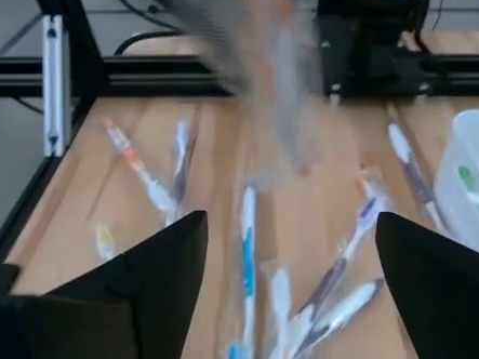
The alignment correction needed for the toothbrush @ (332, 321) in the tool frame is 4.2 cm to the right and 13.8 cm down.
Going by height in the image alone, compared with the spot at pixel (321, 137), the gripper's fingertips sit lower.
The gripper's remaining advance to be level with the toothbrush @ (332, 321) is 10.0 cm.
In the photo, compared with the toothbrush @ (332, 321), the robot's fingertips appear higher.
